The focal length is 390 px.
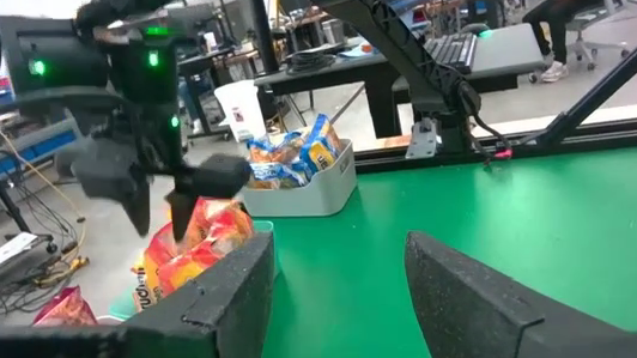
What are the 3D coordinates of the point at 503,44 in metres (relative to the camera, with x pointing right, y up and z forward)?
(0.524, 0.381, 1.113)

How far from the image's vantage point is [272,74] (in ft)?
3.957

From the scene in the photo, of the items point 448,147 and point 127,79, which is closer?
point 127,79

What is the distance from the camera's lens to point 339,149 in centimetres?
62.2

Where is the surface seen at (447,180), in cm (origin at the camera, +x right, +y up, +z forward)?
(20.2, -0.2, 61.8)

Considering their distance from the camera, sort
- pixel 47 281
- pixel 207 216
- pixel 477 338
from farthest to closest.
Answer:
1. pixel 47 281
2. pixel 207 216
3. pixel 477 338

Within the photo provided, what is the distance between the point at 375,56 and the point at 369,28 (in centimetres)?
54.8

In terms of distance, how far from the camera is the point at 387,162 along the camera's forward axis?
0.703 metres

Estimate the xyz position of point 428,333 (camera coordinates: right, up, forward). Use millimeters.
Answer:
(26, -36, 92)

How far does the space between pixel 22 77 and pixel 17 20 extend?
0.045 m

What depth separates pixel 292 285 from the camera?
0.480 m

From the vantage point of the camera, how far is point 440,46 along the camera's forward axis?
47.77 inches

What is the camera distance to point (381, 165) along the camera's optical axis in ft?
2.324

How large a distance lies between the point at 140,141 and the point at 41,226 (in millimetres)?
3761

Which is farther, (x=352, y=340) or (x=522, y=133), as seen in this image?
(x=522, y=133)

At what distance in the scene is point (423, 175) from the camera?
2.152 ft

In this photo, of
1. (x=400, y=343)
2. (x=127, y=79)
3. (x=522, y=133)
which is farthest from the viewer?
(x=522, y=133)

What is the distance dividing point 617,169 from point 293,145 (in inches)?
17.67

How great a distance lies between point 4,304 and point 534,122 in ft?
9.895

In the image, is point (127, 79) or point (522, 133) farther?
point (522, 133)

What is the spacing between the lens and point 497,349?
2.56 inches

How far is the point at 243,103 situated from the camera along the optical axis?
3931mm

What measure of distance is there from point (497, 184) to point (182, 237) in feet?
1.439
